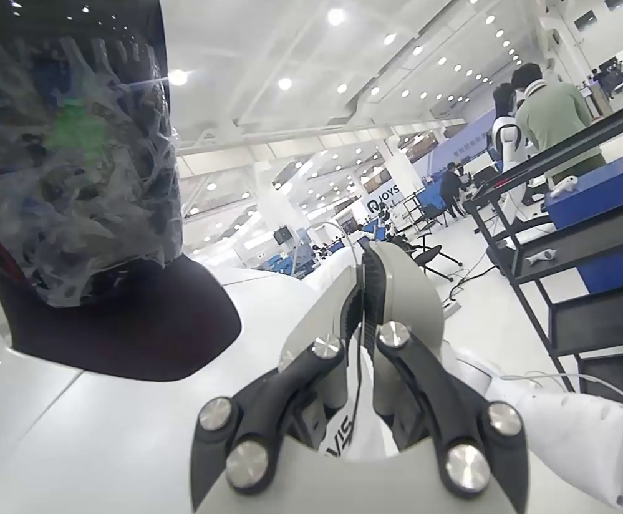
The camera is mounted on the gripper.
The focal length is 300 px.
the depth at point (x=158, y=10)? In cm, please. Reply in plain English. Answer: The depth of point (x=158, y=10) is 20.8 cm.
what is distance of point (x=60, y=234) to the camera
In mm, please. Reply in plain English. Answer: Along the camera's viewing axis, point (x=60, y=234) is 182 mm out.
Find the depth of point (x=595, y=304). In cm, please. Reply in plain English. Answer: Seen from the camera, point (x=595, y=304) lies at a depth of 109.7 cm.
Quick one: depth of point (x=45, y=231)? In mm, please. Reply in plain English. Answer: In camera coordinates, point (x=45, y=231) has a depth of 178 mm.
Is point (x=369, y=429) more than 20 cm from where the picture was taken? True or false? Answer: true
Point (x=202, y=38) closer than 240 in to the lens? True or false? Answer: true
